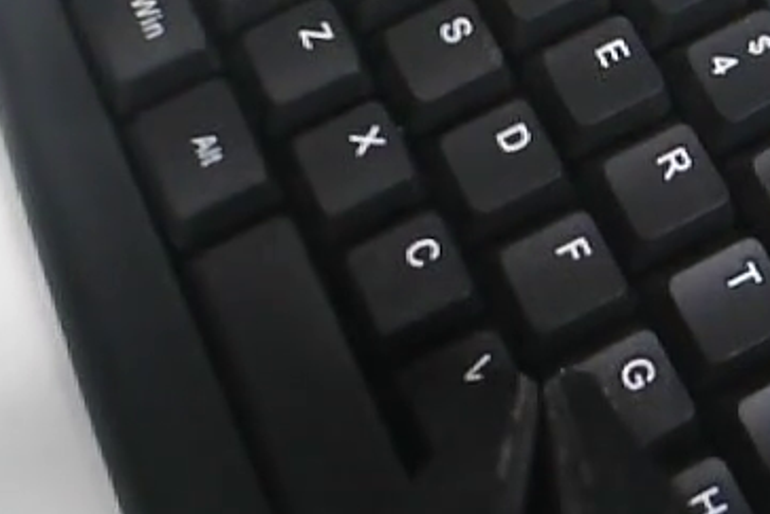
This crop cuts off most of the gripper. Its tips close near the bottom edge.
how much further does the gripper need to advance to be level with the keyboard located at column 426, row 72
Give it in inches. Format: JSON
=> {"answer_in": 2.0}
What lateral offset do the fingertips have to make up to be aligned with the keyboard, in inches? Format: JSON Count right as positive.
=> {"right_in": -0.6}
